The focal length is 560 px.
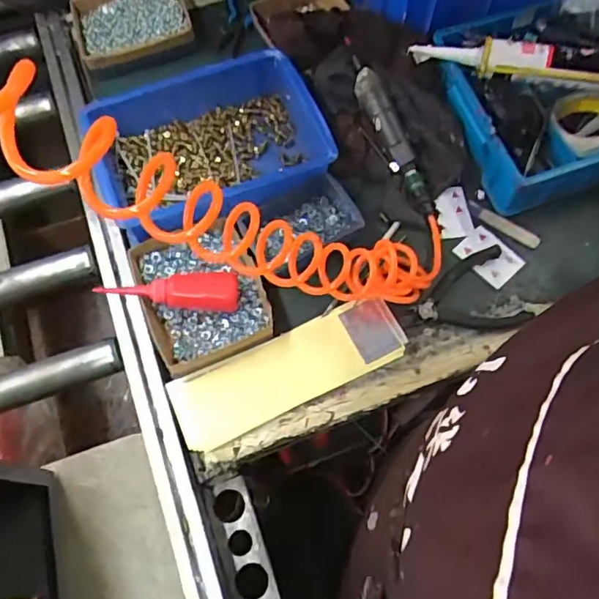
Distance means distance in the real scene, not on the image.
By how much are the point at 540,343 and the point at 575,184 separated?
19.47 inches

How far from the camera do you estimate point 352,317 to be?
0.704 meters

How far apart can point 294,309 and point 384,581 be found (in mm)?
413

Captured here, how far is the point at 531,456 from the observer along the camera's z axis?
22.7 centimetres

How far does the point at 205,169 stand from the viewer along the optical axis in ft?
2.554

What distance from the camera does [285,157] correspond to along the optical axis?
2.582ft

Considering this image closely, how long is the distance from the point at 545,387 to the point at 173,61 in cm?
77.3

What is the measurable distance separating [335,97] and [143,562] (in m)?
0.640

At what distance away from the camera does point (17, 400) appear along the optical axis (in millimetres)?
721

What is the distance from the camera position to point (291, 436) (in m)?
0.652

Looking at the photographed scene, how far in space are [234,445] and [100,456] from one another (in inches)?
6.36

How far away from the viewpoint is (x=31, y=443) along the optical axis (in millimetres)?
848

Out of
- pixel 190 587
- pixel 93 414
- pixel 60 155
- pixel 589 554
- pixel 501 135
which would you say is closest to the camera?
pixel 589 554

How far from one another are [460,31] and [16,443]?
85.3 centimetres

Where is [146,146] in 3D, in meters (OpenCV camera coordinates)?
(-0.220, -0.220, 0.798)

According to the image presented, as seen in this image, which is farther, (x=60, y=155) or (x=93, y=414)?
(x=93, y=414)

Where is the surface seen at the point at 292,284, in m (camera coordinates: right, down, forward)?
(-0.007, -0.015, 0.563)

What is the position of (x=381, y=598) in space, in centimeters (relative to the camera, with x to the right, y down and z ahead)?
(6.2, 22.6, 42.0)

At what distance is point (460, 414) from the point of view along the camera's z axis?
29.8cm

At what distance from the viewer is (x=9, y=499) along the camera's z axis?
26.71 inches

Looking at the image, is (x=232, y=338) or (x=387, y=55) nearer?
(x=232, y=338)

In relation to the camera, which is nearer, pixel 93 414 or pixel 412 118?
pixel 412 118

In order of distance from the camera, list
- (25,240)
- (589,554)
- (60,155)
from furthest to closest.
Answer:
(25,240), (60,155), (589,554)
